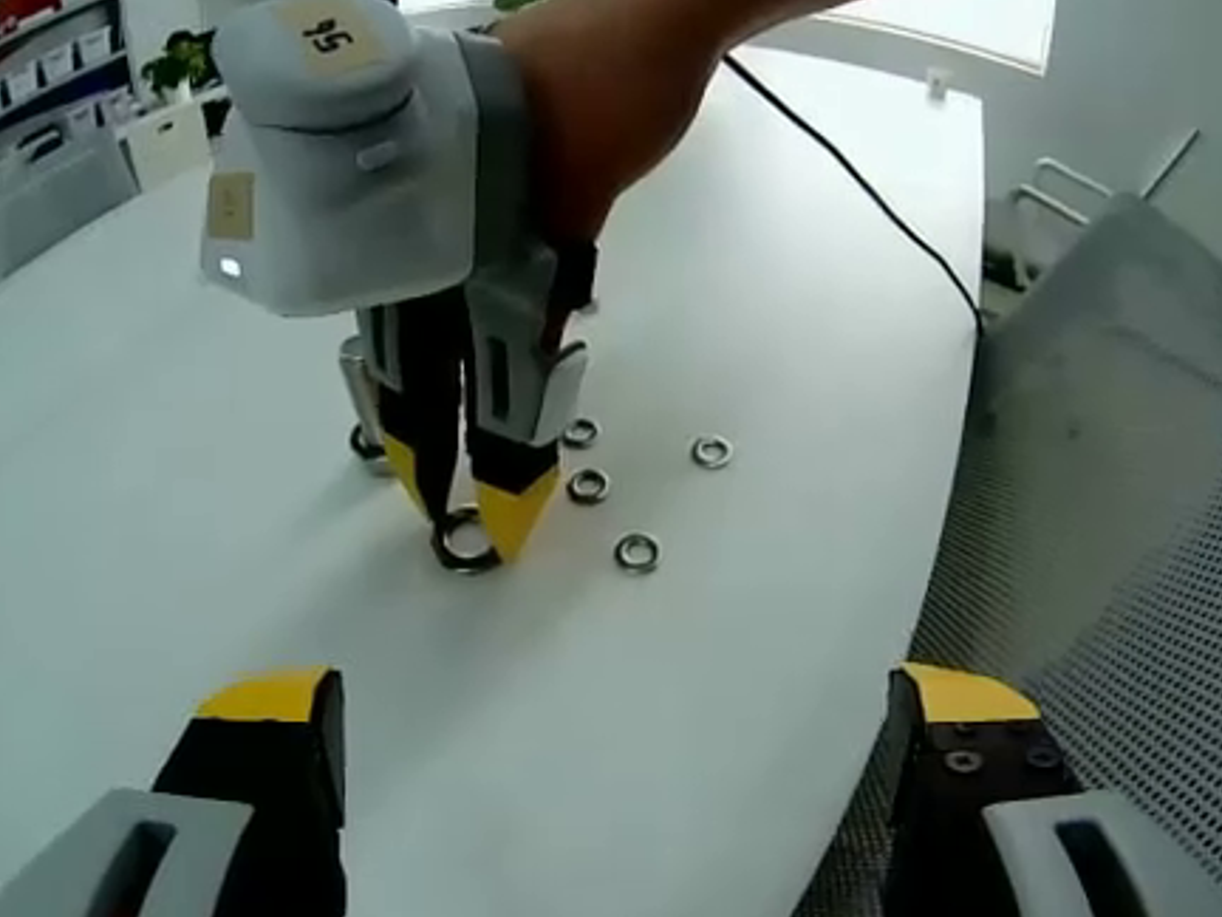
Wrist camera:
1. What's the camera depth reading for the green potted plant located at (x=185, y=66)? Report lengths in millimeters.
1799
